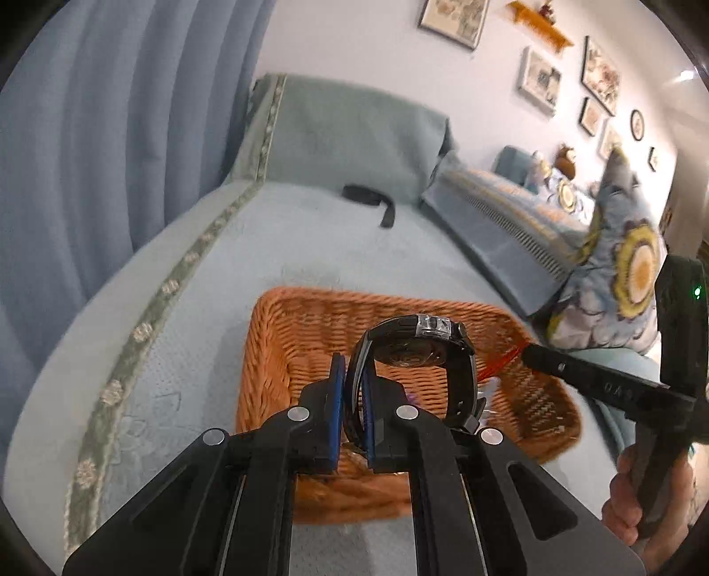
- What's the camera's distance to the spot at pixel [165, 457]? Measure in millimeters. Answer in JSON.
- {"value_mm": 142}
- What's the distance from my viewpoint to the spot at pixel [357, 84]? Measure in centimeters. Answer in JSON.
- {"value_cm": 84.5}
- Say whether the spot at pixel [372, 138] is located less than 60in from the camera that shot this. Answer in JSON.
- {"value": true}
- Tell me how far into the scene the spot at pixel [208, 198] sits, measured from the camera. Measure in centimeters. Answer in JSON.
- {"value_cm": 66.2}
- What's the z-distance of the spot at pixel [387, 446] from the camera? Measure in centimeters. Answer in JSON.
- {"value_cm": 6.9}
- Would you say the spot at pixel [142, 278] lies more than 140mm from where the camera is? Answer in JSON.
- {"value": true}
